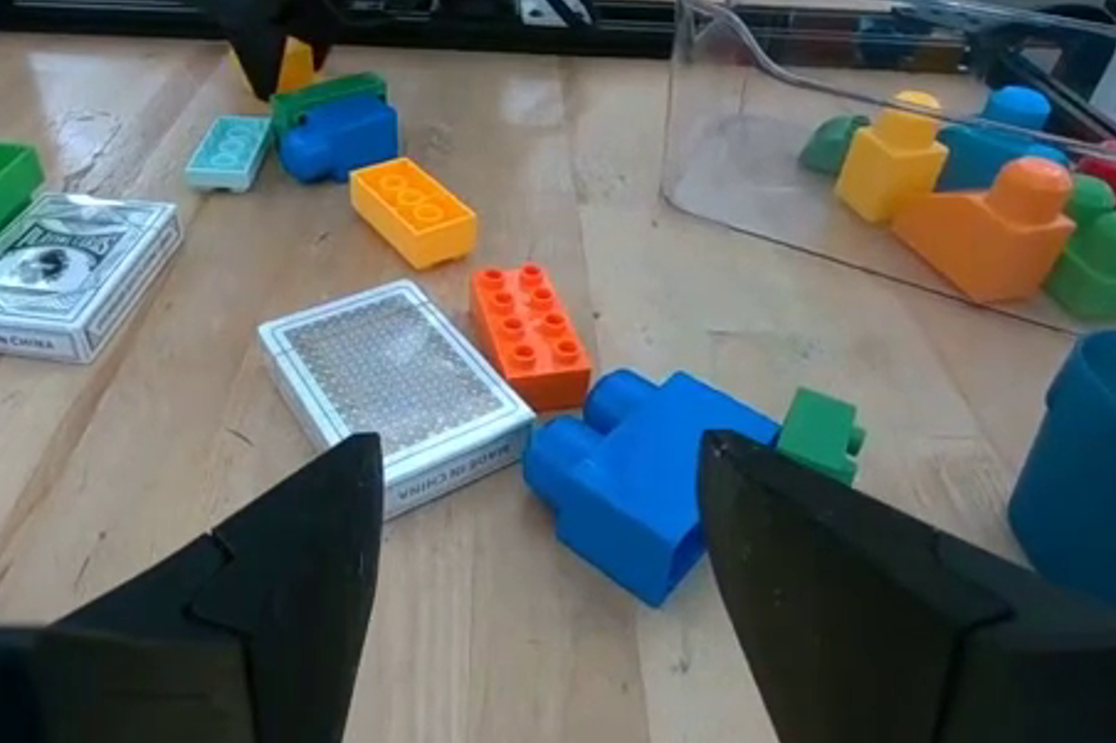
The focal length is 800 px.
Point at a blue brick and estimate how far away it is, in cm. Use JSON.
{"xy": [648, 470], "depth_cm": 23.5}
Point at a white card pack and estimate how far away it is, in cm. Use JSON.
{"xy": [391, 378], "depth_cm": 28.1}
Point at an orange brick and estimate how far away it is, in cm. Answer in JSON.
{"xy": [529, 332], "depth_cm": 30.2}
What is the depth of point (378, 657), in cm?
22.0
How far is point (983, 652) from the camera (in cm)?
5.4
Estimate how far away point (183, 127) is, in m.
0.47
